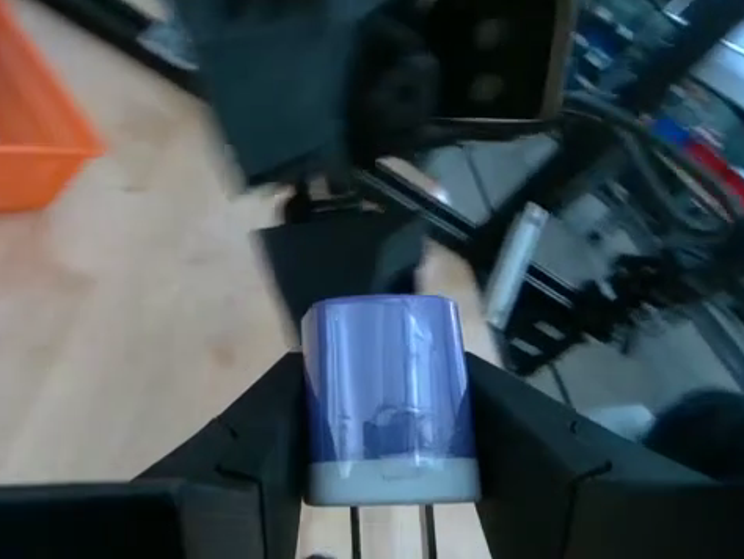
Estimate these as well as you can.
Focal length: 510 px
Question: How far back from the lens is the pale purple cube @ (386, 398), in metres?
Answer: Roughly 0.082 metres

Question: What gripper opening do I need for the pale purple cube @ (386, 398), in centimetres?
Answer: Roughly 2.7 centimetres

